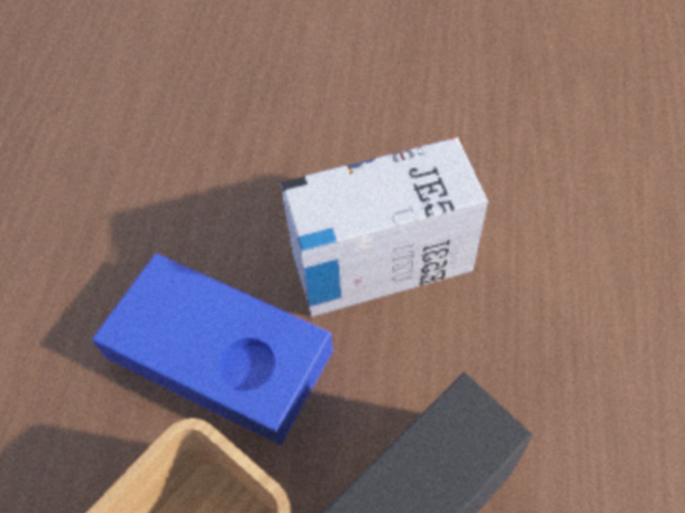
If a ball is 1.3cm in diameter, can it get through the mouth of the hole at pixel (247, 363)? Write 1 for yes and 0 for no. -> 1
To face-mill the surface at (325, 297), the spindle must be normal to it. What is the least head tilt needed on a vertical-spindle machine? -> 90°
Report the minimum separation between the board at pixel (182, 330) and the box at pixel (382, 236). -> 0.9cm
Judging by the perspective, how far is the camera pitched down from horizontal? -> 60°
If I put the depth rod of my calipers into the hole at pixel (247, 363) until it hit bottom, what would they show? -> 0.7cm
